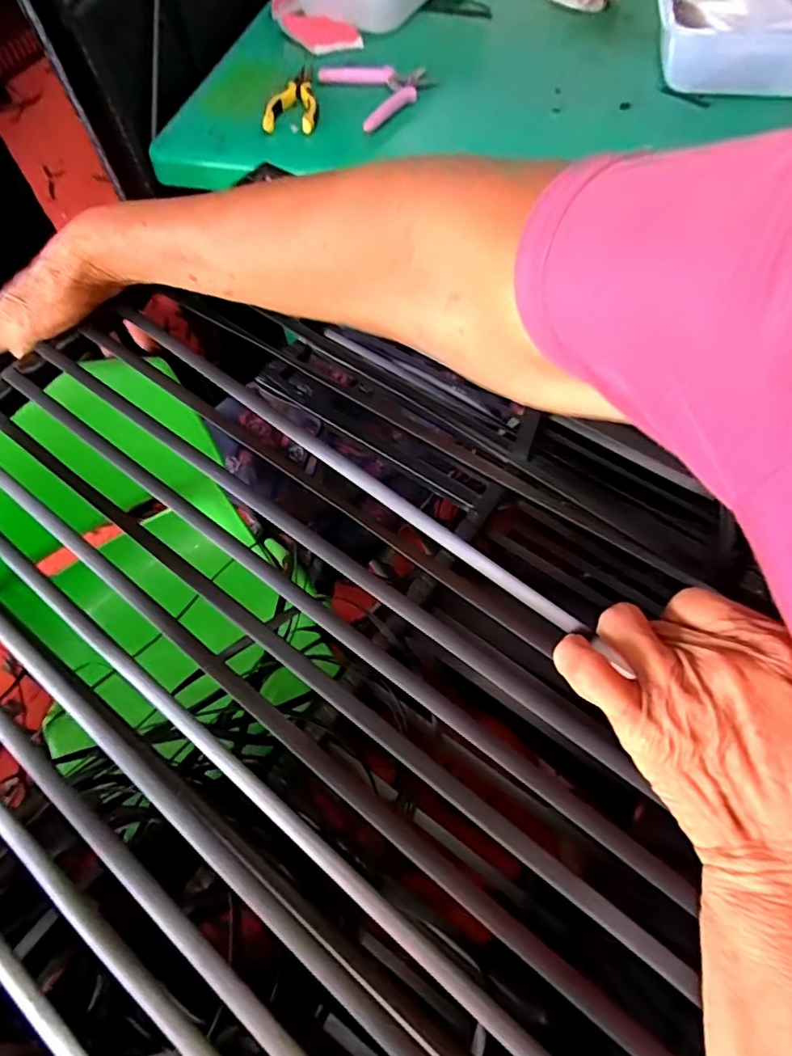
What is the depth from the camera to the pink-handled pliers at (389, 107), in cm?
68.3
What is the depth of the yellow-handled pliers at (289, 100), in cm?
68.7
